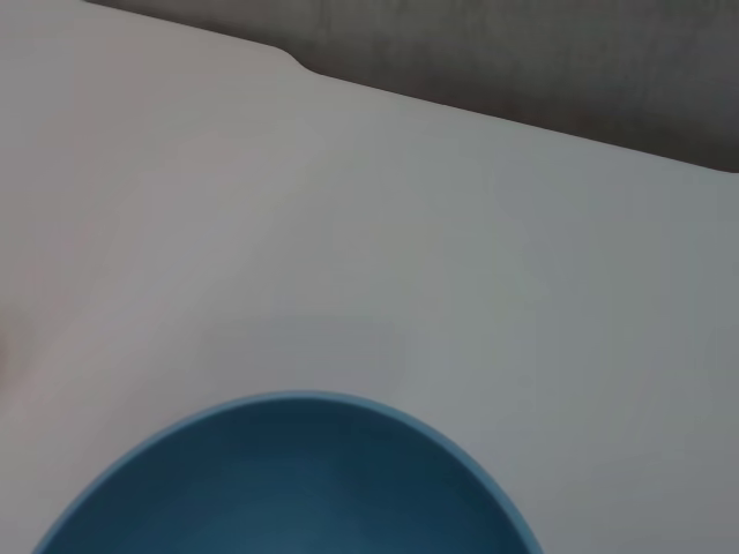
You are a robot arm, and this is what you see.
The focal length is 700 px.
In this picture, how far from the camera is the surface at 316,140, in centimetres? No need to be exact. I'd say 46 centimetres.
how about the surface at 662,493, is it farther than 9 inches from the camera Yes
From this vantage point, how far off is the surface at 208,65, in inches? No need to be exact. The depth is 21 inches.
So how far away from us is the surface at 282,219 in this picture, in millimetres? Close to 414 millimetres.
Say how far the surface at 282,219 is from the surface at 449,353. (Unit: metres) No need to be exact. 0.13 metres
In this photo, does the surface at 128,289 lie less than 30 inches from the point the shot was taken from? Yes
